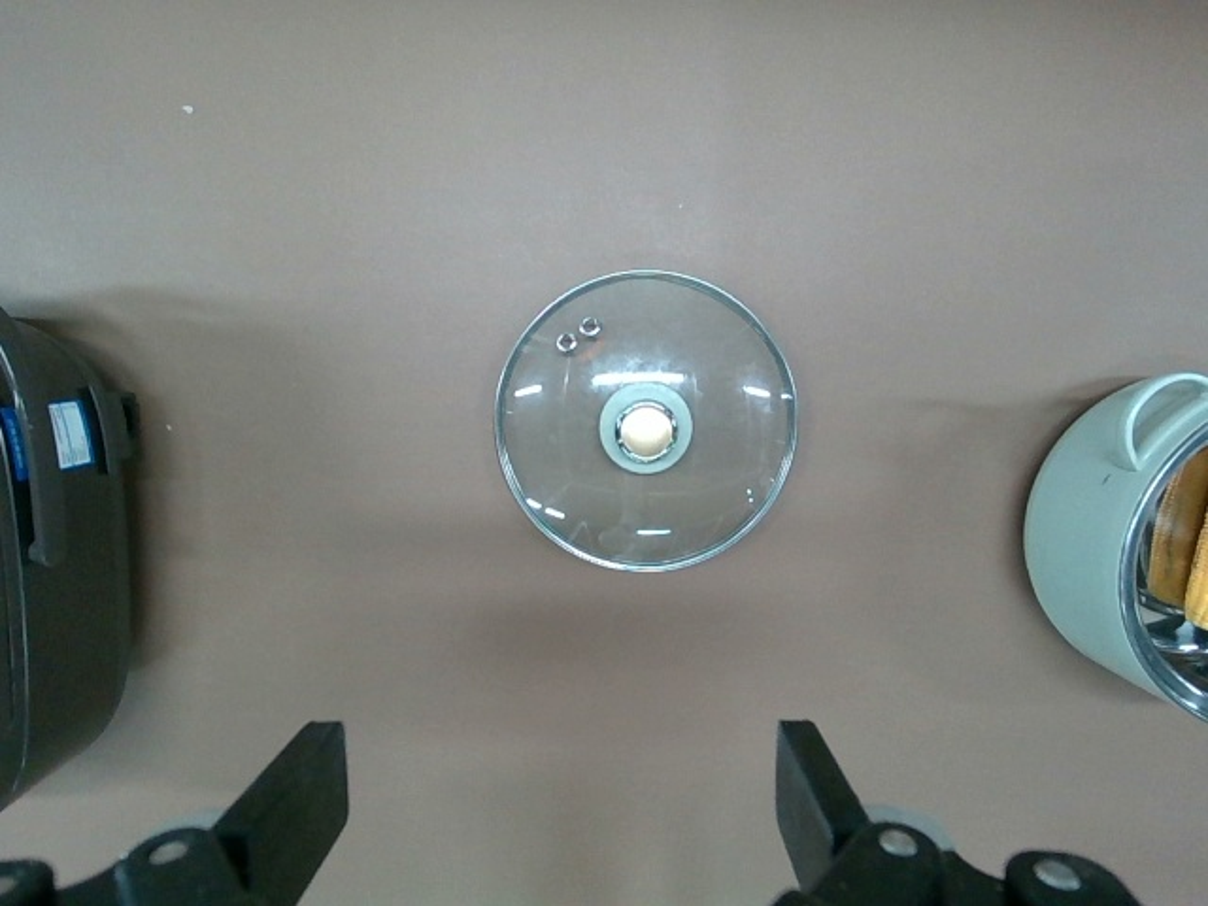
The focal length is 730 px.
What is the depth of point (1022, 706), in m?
0.628
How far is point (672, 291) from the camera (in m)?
0.575
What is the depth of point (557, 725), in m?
0.628
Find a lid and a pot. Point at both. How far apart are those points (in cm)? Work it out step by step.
Lid: at (644, 418), depth ≈ 57.2 cm
Pot: at (1088, 565), depth ≈ 51.0 cm
Difference across the image ≈ 32.7 cm
Depth difference = 57.2 - 51.0 = 6.2 cm
Distance = sqrt(difference across the image^2 + depth difference^2) = sqrt(32.7^2 + 6.2^2) = 33.3 cm
